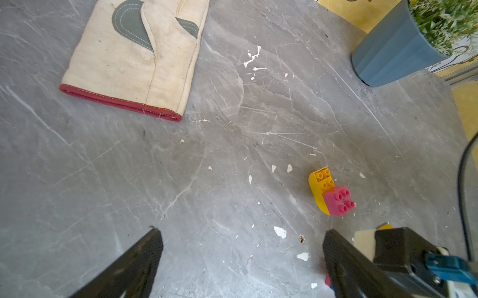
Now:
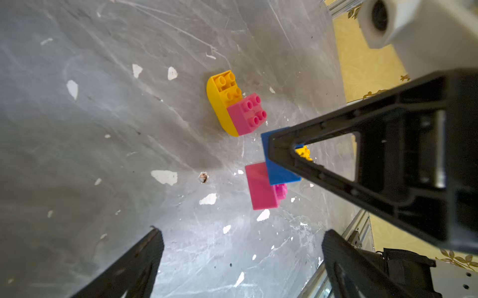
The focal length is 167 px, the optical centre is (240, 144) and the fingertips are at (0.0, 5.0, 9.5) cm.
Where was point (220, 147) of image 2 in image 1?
[314, 219]
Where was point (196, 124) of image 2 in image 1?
[300, 200]
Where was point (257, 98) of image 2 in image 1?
[347, 191]
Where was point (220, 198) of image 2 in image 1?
[311, 258]
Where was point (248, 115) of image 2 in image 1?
[338, 203]
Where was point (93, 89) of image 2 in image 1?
[256, 179]
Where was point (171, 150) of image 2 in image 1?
[284, 215]
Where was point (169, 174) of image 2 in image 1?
[282, 230]
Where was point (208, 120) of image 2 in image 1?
[307, 198]
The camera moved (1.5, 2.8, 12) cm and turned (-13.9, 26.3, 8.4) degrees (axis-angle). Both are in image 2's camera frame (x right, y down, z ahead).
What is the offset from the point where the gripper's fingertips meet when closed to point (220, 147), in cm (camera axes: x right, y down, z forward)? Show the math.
In image 1: (314, 219)
Lens distortion: small, but non-square pixels can throw off triangulation
Estimated depth ≈ 18.6 cm
Right of the camera = (x - centre x) * depth / focal length = (220 - 240) * 18.6 / 167 = -2.2 cm
Down from the camera = (y - centre y) * depth / focal length = (147 - 144) * 18.6 / 167 = 0.3 cm
From the fingertips = (right, down, depth) - fingertips = (-2.2, 0.3, 18.6) - (0.0, 5.0, 9.5) = (-2.2, -4.7, 9.1) cm
Between the fingers? no
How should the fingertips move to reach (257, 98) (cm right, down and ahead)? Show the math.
In image 1: (347, 191)
Lens distortion: small, but non-square pixels can throw off triangulation
Estimated depth ≈ 17.6 cm
Right of the camera ≈ 1.8 cm
Down from the camera ≈ -4.6 cm
From the fingertips = (right, down, depth) - fingertips = (1.8, -4.6, 17.6) - (0.0, 5.0, 9.5) = (1.8, -9.6, 8.1) cm
Between the fingers? no
